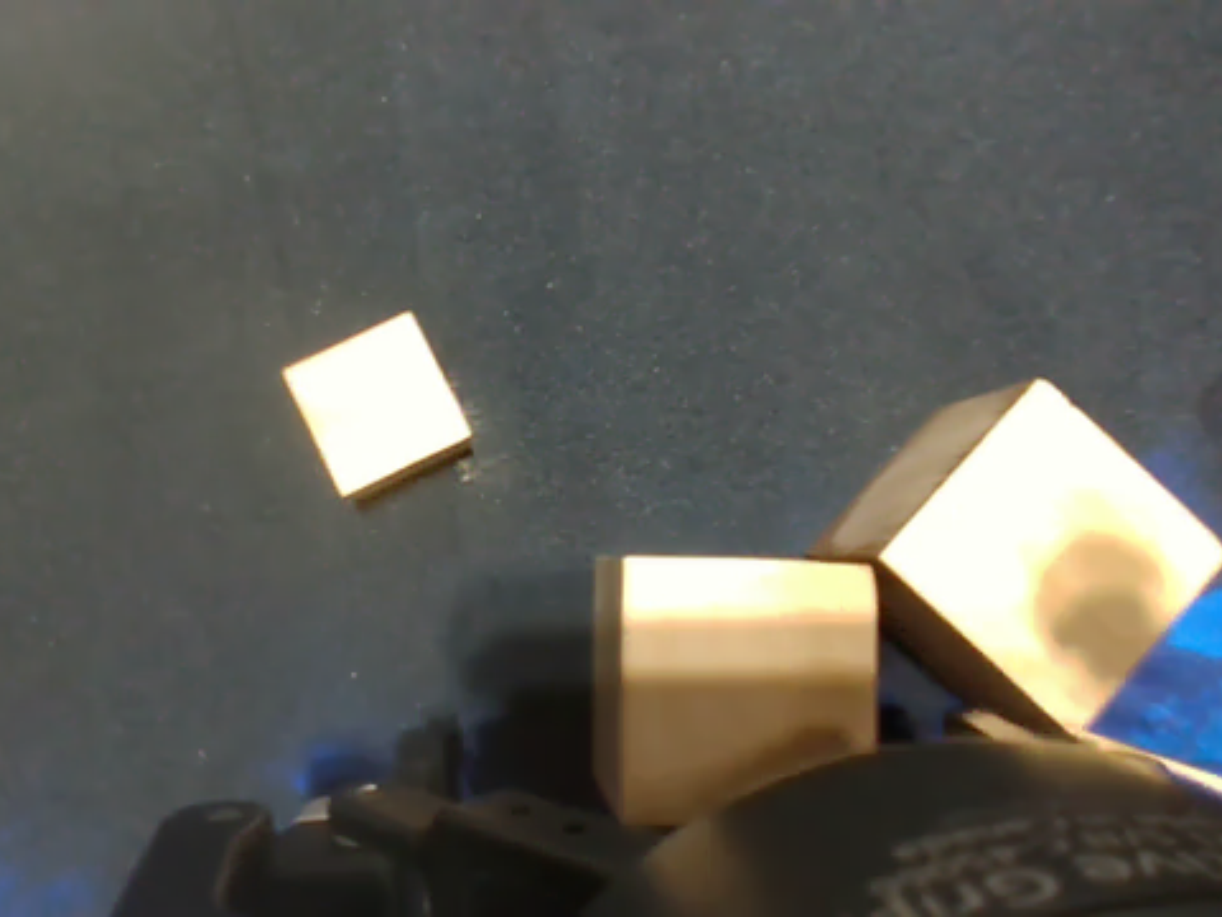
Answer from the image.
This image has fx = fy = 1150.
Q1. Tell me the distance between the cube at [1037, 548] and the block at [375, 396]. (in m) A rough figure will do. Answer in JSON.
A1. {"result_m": 0.13}

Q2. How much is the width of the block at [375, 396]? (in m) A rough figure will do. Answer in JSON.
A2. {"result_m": 0.03}

